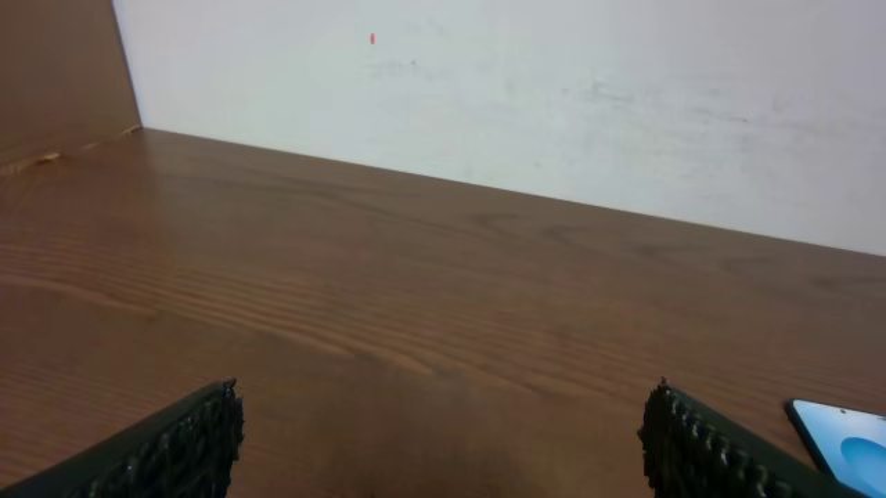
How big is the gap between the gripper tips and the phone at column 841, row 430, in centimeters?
35.9 centimeters

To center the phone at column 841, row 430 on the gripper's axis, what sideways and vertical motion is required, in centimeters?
right by 27.3 centimeters, down by 17.6 centimeters

